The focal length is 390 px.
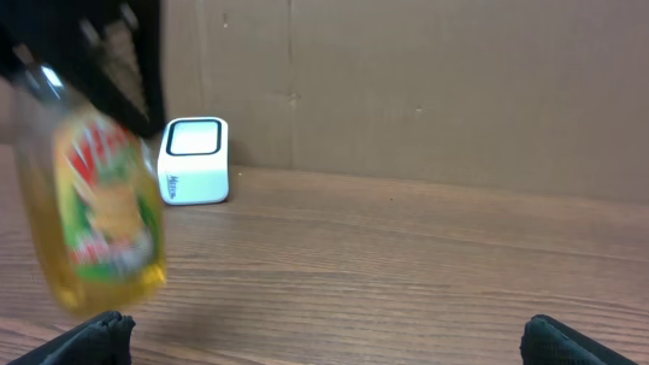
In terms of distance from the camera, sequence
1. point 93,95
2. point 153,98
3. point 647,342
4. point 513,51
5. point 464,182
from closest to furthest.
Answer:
point 93,95, point 153,98, point 647,342, point 513,51, point 464,182

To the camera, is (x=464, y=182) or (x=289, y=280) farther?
(x=464, y=182)

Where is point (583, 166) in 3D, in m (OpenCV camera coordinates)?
(0.384, -0.023, 0.563)

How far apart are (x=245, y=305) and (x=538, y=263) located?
0.322 m

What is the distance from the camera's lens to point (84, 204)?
7.32 inches

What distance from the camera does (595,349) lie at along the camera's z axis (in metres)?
0.071

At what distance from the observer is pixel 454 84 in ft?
1.817

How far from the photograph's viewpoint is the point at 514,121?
0.557 m

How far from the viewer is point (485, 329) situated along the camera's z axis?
33.7cm

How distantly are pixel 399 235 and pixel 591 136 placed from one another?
1.070 feet

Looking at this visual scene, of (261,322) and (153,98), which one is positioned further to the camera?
(261,322)

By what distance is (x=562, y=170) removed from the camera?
0.572 metres

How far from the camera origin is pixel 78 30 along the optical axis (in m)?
0.150

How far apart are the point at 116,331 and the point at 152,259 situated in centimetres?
13.3

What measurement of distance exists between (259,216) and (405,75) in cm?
28.7

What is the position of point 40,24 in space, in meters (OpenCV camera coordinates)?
(-0.101, -0.056, 0.142)

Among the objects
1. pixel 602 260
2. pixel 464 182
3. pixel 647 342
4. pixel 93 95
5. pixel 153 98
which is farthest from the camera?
pixel 464 182

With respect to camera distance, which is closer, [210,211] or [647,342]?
[647,342]

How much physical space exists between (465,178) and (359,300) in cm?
32.5

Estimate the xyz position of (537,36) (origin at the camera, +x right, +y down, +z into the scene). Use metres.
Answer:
(0.283, -0.193, 0.509)

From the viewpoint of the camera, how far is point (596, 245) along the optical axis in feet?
1.516

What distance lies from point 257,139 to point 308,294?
33.9 centimetres

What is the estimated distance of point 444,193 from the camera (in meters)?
0.584
